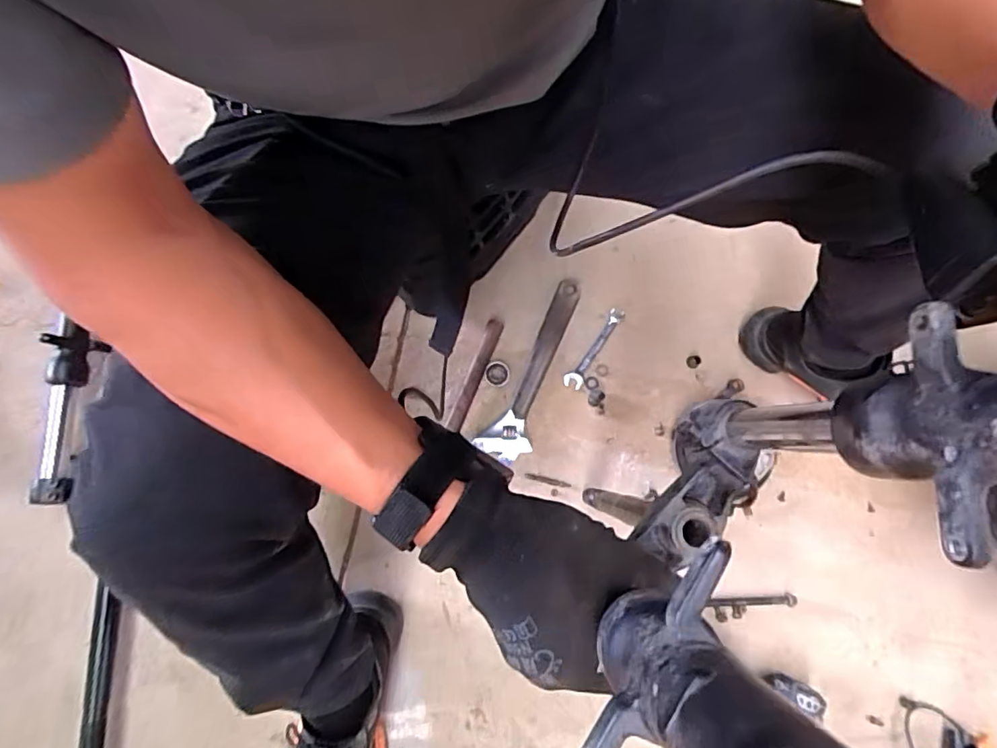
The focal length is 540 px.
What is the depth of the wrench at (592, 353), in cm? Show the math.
Edges: (622, 311), (568, 387)
Real size across the view ≈ 12.9 cm
Size in the image = √((622 − 568)² + (387 − 311)²) = 93 px
Distance from the camera = focal length × real size ÷ size in the image = 540 × 12.9 ÷ 93 = 74.9 cm
